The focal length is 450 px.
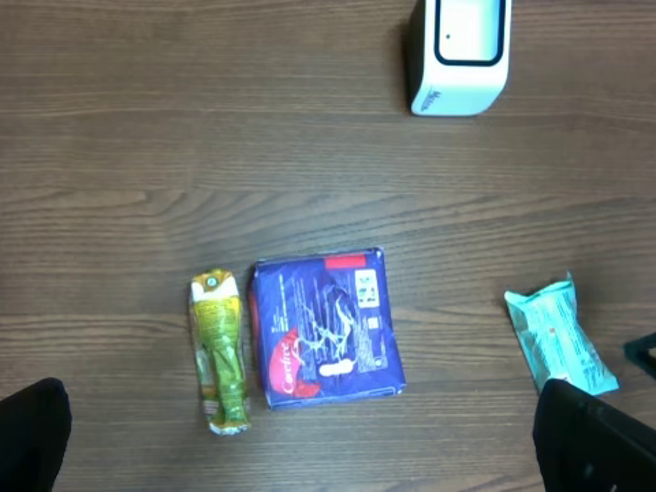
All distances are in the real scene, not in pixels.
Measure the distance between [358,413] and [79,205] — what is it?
340 mm

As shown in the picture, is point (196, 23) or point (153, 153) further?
point (196, 23)

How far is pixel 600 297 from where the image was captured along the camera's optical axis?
19.57 inches

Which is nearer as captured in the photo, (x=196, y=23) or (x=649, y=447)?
(x=649, y=447)

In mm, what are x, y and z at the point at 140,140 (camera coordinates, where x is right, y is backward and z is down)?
(-194, -443, -109)

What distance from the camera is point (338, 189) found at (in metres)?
0.470

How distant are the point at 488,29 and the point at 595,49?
200mm

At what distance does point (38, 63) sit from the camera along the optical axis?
441mm

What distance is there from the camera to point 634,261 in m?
0.512

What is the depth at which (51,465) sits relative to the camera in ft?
0.282

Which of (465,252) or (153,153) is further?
(465,252)

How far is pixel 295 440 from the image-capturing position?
41.4cm

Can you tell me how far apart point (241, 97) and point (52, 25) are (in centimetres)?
21.7

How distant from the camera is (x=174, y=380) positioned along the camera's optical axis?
405 millimetres

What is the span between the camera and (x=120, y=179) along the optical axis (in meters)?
0.432

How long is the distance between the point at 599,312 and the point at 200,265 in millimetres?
423

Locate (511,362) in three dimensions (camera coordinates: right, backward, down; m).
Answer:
(0.186, -0.465, 0.119)

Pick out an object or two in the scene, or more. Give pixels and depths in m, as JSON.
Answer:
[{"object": "purple packet", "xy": [324, 328], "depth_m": 0.380}, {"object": "white scanner", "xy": [459, 52], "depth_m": 0.448}, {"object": "teal packet", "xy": [555, 339], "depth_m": 0.443}, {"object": "slim green-yellow packet", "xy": [220, 353], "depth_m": 0.363}]
